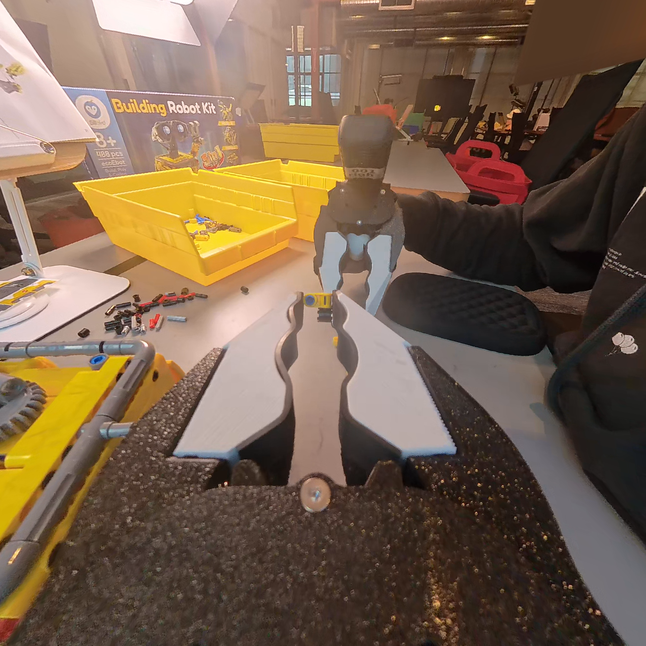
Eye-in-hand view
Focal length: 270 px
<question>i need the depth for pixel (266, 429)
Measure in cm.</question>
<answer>6.8 cm, roughly.</answer>
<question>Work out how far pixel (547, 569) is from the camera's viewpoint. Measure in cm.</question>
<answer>Pixel (547, 569) sits about 4.6 cm away.</answer>
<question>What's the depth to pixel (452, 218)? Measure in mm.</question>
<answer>Maybe 376 mm.</answer>
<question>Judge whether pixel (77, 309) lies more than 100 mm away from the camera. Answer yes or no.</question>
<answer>yes</answer>
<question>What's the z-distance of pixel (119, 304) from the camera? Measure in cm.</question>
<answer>It's about 34.1 cm away.</answer>
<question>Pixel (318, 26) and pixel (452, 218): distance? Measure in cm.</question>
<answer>Estimated: 618.0 cm.</answer>
